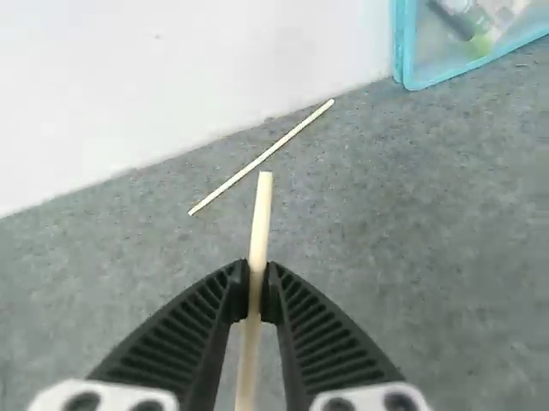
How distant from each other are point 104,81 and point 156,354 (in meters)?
0.294

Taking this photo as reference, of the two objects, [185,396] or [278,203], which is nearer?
[185,396]

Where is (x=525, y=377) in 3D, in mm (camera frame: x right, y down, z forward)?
(176, 124, 280)

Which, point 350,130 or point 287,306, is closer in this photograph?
point 287,306

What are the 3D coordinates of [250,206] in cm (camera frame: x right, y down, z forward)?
(-3.1, 0.1, 37.2)

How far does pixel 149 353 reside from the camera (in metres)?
0.087

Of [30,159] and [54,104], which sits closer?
[54,104]

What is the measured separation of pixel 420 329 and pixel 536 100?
255 millimetres

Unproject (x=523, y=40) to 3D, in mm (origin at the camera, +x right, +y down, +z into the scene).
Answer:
(241, -166, 387)

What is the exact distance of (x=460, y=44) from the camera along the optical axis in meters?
0.368

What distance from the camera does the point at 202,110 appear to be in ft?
1.205

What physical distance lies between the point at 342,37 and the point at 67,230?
1.072 ft

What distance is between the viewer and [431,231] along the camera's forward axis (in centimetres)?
33.6

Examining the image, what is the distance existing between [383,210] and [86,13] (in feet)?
0.921

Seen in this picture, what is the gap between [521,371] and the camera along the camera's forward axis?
0.924ft

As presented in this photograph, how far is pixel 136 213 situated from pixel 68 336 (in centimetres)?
12.5

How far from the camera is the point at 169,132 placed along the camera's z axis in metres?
0.377

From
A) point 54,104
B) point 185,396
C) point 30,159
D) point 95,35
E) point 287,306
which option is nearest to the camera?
point 185,396

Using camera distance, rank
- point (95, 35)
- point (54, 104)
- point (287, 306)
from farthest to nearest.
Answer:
point (54, 104) → point (95, 35) → point (287, 306)

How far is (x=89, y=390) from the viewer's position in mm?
72

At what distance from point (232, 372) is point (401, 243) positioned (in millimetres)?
176

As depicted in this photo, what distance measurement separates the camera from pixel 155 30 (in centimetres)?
29.8

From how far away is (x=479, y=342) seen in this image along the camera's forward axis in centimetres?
29.4
